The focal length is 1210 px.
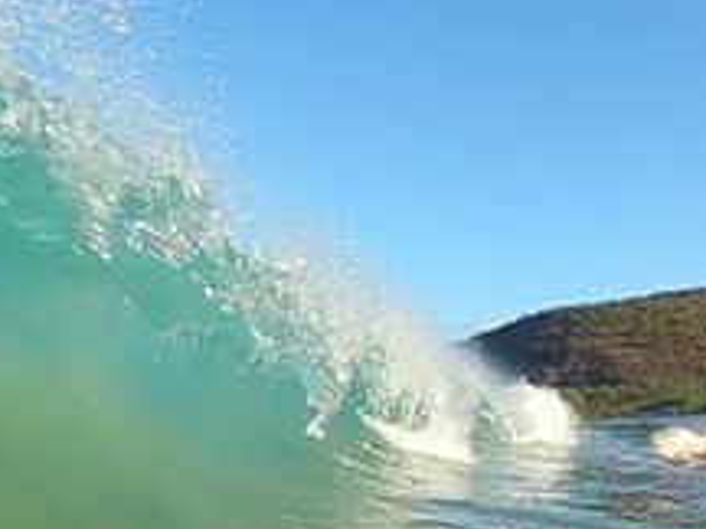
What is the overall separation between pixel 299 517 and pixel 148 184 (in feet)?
11.2

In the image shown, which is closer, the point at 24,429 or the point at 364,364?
the point at 24,429

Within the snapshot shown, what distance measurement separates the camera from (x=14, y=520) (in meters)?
4.15

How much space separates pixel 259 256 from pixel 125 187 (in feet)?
8.01

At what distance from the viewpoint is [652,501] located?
873 cm

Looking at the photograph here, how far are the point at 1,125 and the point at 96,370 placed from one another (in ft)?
5.35

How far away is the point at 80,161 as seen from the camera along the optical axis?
745 centimetres

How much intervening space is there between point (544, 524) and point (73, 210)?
129 inches

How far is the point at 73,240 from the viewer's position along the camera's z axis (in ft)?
23.4

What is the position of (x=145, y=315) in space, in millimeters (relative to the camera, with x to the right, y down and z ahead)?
(-1335, 324, 7629)

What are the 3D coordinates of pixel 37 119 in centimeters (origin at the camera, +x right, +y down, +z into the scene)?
(-192, -88, 719)

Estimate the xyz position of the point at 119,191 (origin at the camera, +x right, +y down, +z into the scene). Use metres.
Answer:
(-1.54, -0.48, 7.84)

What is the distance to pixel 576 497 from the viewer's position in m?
8.63

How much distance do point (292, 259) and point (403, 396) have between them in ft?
7.77

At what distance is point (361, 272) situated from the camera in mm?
14871

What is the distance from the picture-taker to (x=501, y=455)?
44.6 feet

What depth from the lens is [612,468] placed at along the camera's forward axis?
13.0 meters

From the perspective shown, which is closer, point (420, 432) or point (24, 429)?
point (24, 429)

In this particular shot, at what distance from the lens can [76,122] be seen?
7611 millimetres

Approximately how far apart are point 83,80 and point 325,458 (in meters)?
2.97
